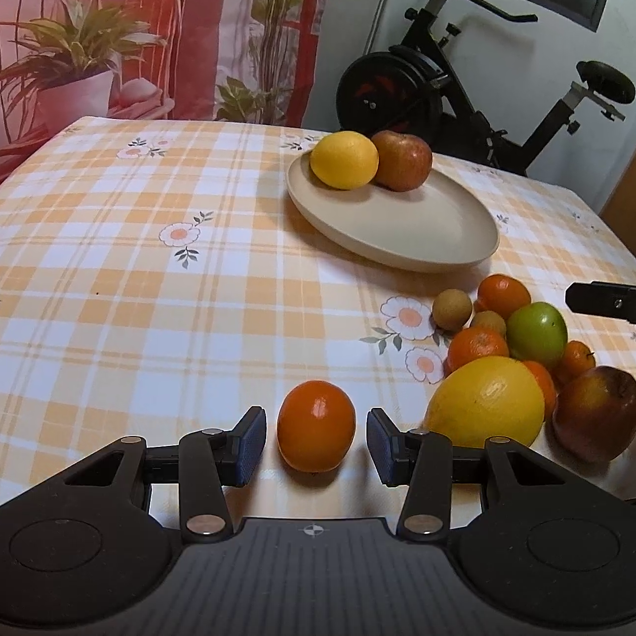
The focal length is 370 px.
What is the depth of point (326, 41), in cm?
115.6
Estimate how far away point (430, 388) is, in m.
0.21
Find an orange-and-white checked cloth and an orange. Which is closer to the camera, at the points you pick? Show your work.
Orange-and-white checked cloth: at (125, 271), depth ≈ 22.7 cm
Orange: at (316, 425), depth ≈ 13.9 cm
Compare the depths: 13.9 < 22.7
Closer: orange
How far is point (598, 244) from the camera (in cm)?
41.6
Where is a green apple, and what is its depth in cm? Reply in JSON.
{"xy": [537, 334], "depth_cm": 20.8}
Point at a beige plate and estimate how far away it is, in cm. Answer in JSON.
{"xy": [416, 226], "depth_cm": 31.5}
